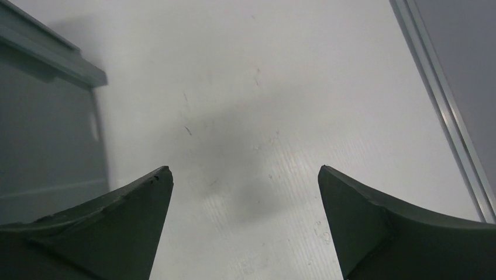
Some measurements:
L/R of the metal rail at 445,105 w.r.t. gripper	right
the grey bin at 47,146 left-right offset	16 cm left
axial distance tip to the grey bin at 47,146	5 cm
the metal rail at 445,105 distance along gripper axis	15 cm
